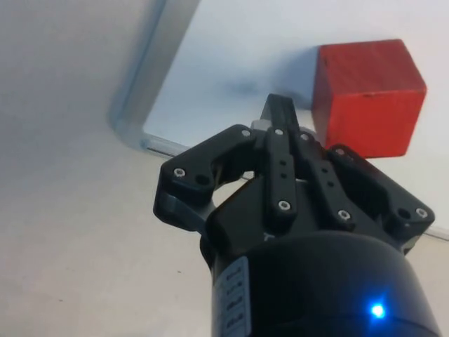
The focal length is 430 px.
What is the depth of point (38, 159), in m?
0.33
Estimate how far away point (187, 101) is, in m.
0.29
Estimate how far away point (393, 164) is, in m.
0.34
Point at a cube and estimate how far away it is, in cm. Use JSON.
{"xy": [367, 96], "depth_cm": 22.1}
